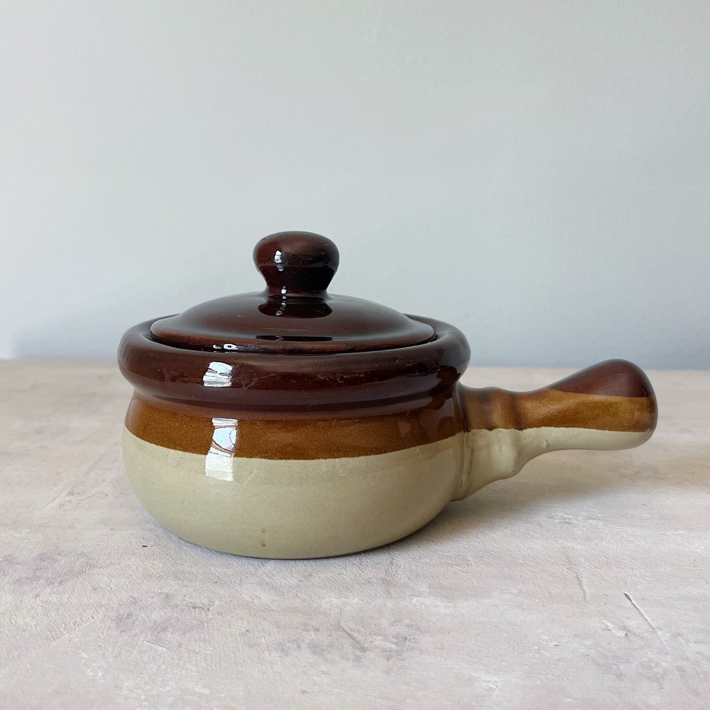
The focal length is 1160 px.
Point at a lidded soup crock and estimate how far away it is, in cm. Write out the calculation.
Location: (336, 415)
Edge pixels: (127, 415), (655, 419)
Apparent span = √((655 − 127)² + (419 − 415)²) = 528 px
Physical span ≈ 19.0 cm
Depth = focal length × physical span ÷ apparent span = 1160 × 19.0 ÷ 528 = 41.7 cm
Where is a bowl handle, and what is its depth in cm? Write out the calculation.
Location: (554, 419)
Edge pixels: (467, 445), (652, 391)
Apparent span = √((652 − 467)² + (445 − 391)²) = 193 px
Physical span ≈ 7.7 cm
Depth = focal length × physical span ÷ apparent span = 1160 × 7.7 ÷ 193 = 46.3 cm
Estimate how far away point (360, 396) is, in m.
0.400
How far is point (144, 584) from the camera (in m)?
0.407
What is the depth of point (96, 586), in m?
0.406
